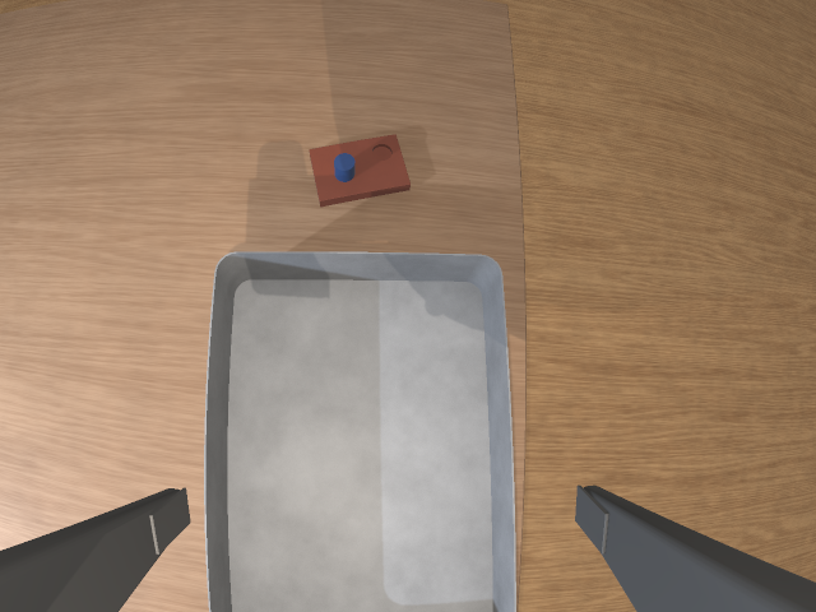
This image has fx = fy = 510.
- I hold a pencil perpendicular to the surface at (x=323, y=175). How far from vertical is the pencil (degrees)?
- 1 degree
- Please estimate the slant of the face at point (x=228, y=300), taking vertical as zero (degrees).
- 1 degree
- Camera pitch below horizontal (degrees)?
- 73 degrees
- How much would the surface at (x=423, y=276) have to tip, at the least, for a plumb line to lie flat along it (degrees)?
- 2 degrees
